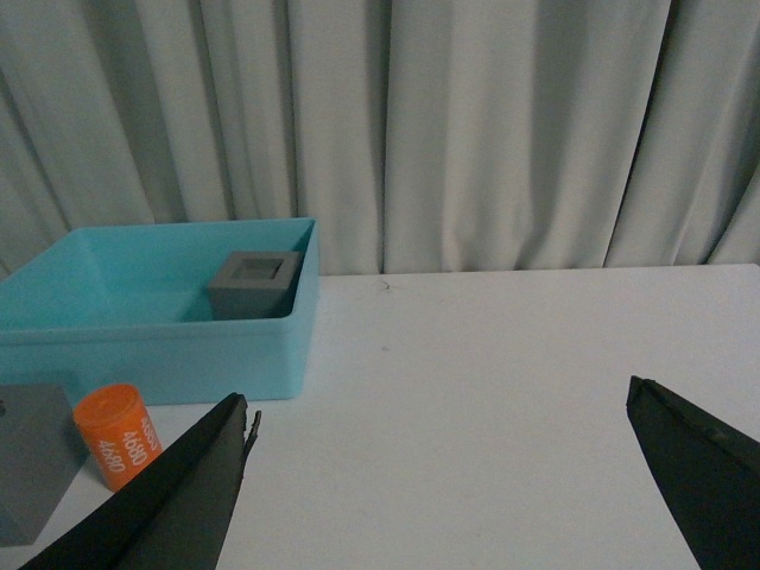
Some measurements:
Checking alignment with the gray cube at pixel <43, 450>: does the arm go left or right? Left.
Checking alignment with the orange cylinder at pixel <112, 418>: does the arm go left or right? Left.
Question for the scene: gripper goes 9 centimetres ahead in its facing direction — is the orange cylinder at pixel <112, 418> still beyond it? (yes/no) Yes.
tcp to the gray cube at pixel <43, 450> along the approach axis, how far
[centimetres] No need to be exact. 18 centimetres.
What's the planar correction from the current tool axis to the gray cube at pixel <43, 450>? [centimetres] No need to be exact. Left: 27 centimetres, then down: 22 centimetres.
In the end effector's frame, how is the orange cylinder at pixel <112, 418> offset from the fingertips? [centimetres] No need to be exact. Left: 21 centimetres, then down: 19 centimetres, then forward: 18 centimetres.
